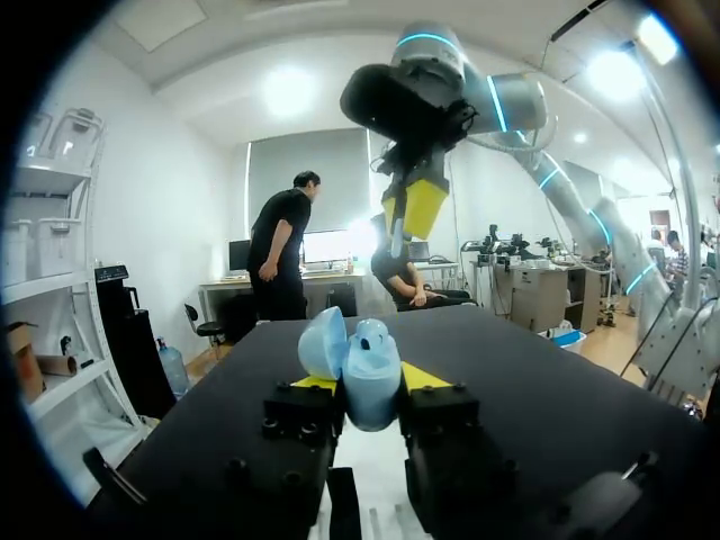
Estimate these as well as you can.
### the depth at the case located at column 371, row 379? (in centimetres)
8.5 cm

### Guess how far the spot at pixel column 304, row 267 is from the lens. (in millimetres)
2438 mm

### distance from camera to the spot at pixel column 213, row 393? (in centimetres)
27.8 cm

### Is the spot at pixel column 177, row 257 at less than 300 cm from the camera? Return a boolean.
true

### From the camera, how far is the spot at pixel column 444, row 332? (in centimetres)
51.6 cm

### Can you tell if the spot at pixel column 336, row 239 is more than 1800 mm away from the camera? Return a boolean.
true

